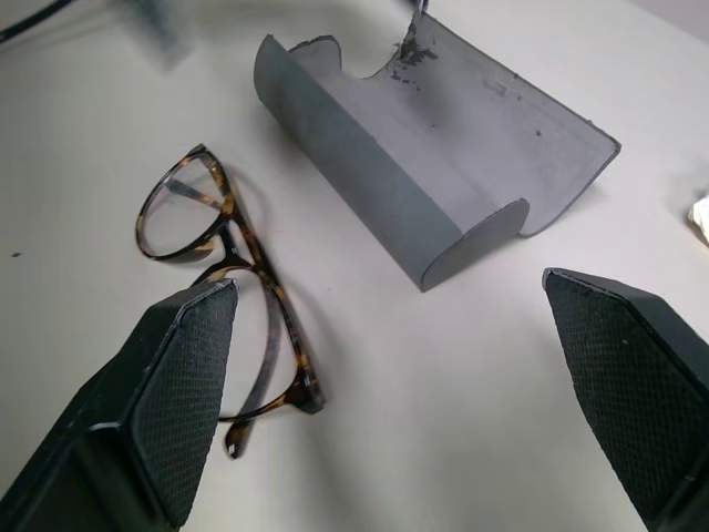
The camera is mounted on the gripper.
- In this picture, how far from the camera is pixel <244, 99>?
(1) 51.6 centimetres
(2) 25.2 centimetres
- (2)
- Which one is more in the foreground, pixel <383, 292> or pixel <459, 196>?
(1) pixel <383, 292>
(2) pixel <459, 196>
- (1)
- Give the 3D distance separating pixel <417, 135> and pixel <459, 196>.
(1) 1.9 centimetres
(2) 3.8 centimetres
(3) 5.3 centimetres
(4) 2.7 centimetres
- (3)
- What's the camera's distance to pixel <381, 343>?
(1) 10.1 centimetres
(2) 16.5 centimetres
- (2)
- Which one is more in the foreground, pixel <201, 412> or pixel <487, 193>?
(1) pixel <201, 412>
(2) pixel <487, 193>
- (1)
- Distance from pixel <383, 292> to pixel <201, 412>?
(1) 24.5 centimetres
(2) 118.3 centimetres
(3) 11.2 centimetres
(4) 53.9 centimetres
- (3)
- Could you estimate how far pixel <417, 135> is from the camera?
(1) 102.6 centimetres
(2) 50.8 centimetres
(3) 25.2 centimetres
- (3)
- Please determine how far apart pixel <244, 99> and pixel <487, 193> are.
(1) 8.9 centimetres
(2) 5.4 centimetres
(3) 14.7 centimetres
- (3)
